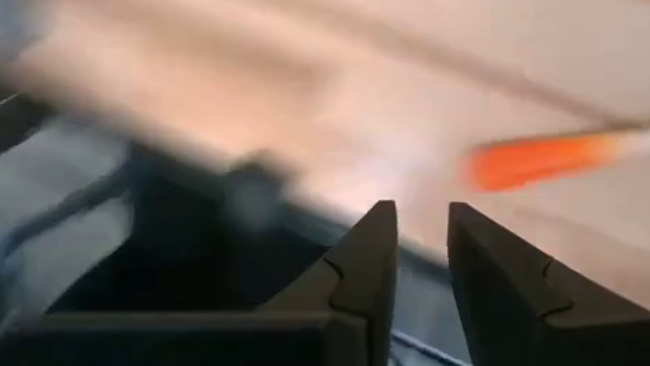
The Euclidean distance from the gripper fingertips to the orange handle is 92 millimetres.
